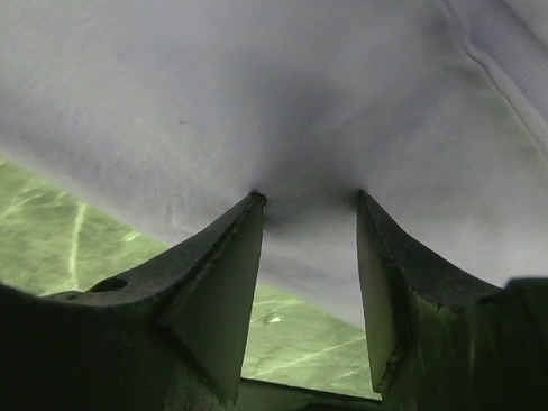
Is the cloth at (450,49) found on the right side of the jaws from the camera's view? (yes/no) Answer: yes
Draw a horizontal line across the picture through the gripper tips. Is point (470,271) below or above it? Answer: below
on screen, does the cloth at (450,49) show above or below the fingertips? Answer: above
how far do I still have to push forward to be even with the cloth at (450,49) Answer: about 1.2 cm
